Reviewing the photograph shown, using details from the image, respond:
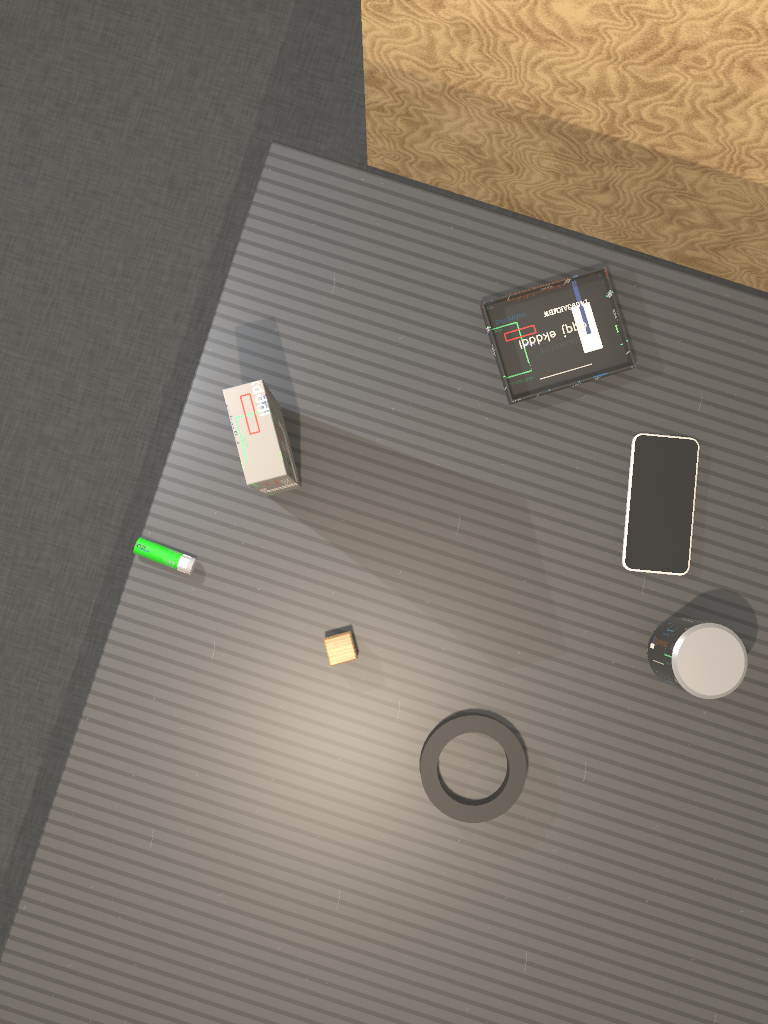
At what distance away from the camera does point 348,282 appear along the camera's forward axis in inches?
47.51

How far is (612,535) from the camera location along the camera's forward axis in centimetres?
119.5

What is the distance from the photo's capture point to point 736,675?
107.9 centimetres

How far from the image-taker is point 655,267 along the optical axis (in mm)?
1207

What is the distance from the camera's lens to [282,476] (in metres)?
1.025

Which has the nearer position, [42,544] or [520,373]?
[520,373]

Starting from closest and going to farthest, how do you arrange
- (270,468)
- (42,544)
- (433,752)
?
1. (270,468)
2. (433,752)
3. (42,544)

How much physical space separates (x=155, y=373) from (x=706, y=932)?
1439mm

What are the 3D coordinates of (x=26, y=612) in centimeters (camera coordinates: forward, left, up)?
(213.0, 68.5, -19.3)

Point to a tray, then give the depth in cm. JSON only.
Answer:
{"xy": [557, 335], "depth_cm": 120.1}

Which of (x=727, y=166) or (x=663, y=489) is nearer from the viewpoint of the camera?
(x=663, y=489)

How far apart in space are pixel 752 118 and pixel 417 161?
0.718 m

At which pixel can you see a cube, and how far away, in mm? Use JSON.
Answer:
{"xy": [340, 648], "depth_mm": 1160}

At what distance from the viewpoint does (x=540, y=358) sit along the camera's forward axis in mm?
1200

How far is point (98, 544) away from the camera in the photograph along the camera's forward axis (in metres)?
2.135

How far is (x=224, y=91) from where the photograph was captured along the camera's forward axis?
217.4cm

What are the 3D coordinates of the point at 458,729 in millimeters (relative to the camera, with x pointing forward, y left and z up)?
(1162, -78, -227)

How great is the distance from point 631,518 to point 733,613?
0.493 ft

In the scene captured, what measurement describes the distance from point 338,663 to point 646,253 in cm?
132.0
